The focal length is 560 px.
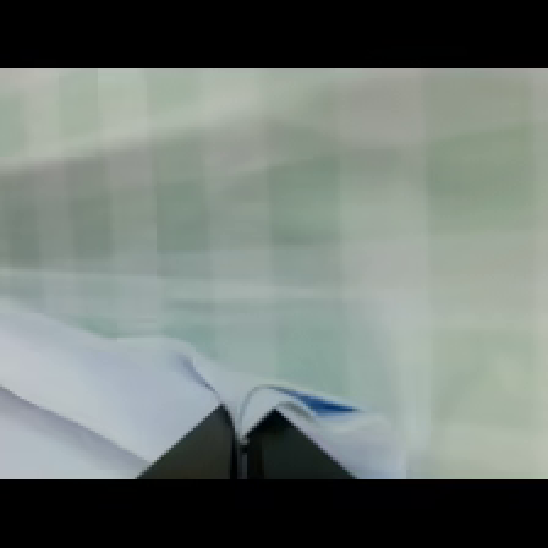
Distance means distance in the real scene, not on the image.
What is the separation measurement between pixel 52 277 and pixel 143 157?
0.396ft

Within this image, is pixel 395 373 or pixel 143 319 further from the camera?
pixel 143 319

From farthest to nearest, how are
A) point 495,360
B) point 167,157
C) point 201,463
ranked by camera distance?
point 167,157, point 495,360, point 201,463

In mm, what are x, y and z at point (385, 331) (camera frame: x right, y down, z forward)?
(67, 12, 255)

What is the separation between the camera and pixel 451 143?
0.760 feet

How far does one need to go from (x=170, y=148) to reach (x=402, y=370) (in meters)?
0.178

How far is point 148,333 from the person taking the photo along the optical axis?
350mm

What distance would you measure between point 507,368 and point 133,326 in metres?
0.219

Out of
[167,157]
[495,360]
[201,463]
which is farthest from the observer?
[167,157]

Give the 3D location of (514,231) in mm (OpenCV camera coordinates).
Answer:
(109, -29, 221)

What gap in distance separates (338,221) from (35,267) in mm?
244

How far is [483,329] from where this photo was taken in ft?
0.759

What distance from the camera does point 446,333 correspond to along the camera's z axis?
24.0cm

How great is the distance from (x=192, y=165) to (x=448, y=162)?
5.48 inches

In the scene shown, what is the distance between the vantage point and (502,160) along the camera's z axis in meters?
0.221

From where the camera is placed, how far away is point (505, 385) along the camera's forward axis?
0.750 feet

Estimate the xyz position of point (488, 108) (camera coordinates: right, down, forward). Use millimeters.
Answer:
(99, -77, 223)

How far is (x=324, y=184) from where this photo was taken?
26.7cm

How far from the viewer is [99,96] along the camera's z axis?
350 mm

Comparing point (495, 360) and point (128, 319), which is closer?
point (495, 360)

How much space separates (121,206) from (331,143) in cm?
14.7

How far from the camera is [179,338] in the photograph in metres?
0.334

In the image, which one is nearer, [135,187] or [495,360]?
[495,360]
